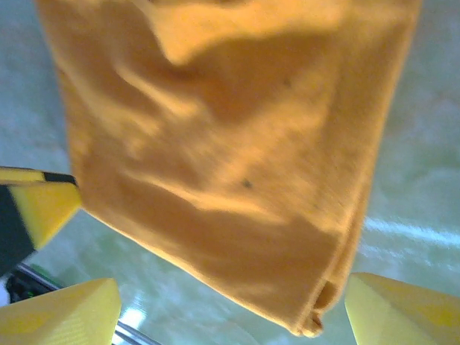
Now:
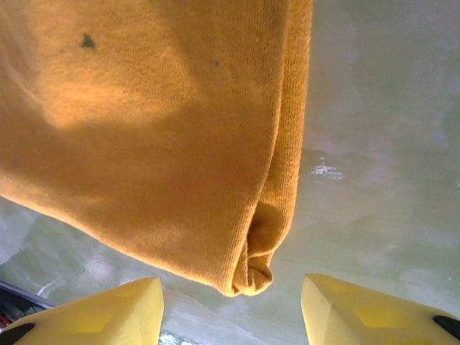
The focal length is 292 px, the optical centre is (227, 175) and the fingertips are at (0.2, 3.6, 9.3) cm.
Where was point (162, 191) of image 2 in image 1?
[264, 262]
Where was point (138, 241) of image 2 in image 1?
[239, 290]
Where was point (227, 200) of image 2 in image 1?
[308, 275]
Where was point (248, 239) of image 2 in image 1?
[316, 300]
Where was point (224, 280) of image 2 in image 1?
[296, 324]
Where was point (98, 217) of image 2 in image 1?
[213, 270]
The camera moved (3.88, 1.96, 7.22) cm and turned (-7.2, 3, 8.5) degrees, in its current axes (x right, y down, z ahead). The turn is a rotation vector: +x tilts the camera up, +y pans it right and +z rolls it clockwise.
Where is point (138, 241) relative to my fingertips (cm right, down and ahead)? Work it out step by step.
In image 1: (239, 290)
Lens distortion: small
Corrected for the turn = (239, 290) rotated by (7.2, -3, -8.5) degrees = (237, 248)
Parallax in x = 237 − 138 = 99 px
Pixels from centre = 237 − 227 = 10 px
Depth = (focal length × move right − pixels from centre × move ahead) / parallax = (292 × 3.88 − 10 × 7.22) / 99 = (1132.96 − 72.2) / 99 = 1060.76 / 99 = 10.7 cm
Right of the camera = (x − centre x) × depth / focal length = (138 − 227) × 10.7 / 292 = -3.3 cm
Down from the camera = (y − centre y) × depth / focal length = (241 − 175) × 10.7 / 292 = 2.4 cm
Offset = (right, down, depth) − fingertips = (-3.3, 2.4, 10.7) − (0.2, 3.6, 9.3) = (-3.5, -1.2, 1.4) cm
Would the fingertips close on that exact spot? no
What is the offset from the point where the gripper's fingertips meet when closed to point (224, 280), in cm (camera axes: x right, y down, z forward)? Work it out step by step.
In image 1: (296, 324)
Lens distortion: small
Corrected for the turn = (296, 324) rotated by (7.2, -3, -8.5) degrees = (294, 269)
Parallax in x = 294 − 224 = 70 px
Pixels from centre = 294 − 227 = 67 px
Depth = (focal length × move right − pixels from centre × move ahead) / parallax = (292 × 3.88 − 67 × 7.22) / 70 = (1132.96 − 483.74) / 70 = 649.22 / 70 = 9.3 cm
Right of the camera = (x − centre x) × depth / focal length = (224 − 227) × 9.3 / 292 = -0.1 cm
Down from the camera = (y − centre y) × depth / focal length = (280 − 175) × 9.3 / 292 = 3.3 cm
Offset = (right, down, depth) − fingertips = (-0.1, 3.3, 9.3) − (0.2, 3.6, 9.3) = (-0.3, -0.3, 0.0) cm
Would the fingertips close on that exact spot? yes
